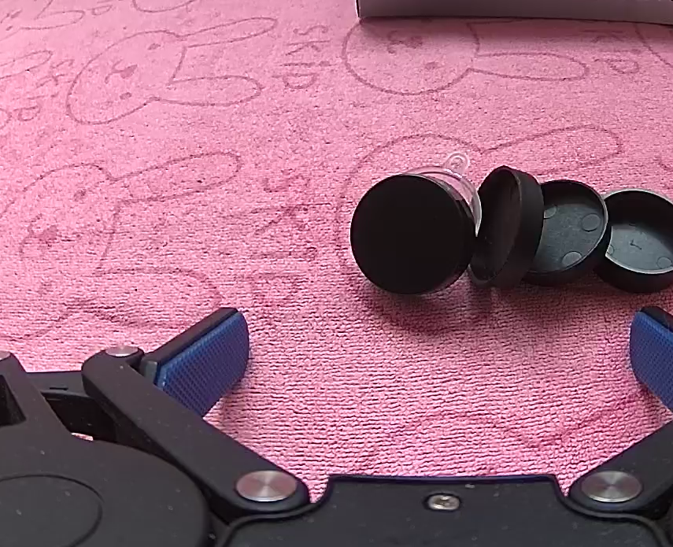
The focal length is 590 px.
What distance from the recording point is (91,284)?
0.18 metres

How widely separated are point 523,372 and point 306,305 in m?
0.06

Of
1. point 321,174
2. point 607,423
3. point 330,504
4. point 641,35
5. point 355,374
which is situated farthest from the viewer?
point 641,35

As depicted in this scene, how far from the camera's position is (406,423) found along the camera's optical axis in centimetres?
14.6

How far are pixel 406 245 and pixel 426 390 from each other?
3.9 cm

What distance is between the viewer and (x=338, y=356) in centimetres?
16.0

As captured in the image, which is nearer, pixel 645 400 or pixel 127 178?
pixel 645 400

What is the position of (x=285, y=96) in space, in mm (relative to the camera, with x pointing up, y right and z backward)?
(72, -22, -236)

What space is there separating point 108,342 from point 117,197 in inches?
2.46

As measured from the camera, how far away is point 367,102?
0.23m

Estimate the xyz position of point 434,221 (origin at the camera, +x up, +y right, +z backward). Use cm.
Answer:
(1.4, 2.6, -15.1)

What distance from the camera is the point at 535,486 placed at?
0.209 feet

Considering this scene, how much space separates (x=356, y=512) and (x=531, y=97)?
0.20 m

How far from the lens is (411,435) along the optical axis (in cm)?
14.3

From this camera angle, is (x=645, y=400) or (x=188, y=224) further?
(x=188, y=224)

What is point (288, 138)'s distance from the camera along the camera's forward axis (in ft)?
0.71

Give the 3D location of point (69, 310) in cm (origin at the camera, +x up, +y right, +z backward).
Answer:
(-1.5, -8.8, -17.9)

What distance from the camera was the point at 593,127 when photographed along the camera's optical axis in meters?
0.20

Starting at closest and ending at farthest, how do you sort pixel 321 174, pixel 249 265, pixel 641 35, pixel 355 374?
pixel 355 374, pixel 249 265, pixel 321 174, pixel 641 35

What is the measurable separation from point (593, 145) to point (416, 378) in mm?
111

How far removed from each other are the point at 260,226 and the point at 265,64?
0.330 feet

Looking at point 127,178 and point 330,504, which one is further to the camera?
point 127,178

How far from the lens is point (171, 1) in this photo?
0.31 m
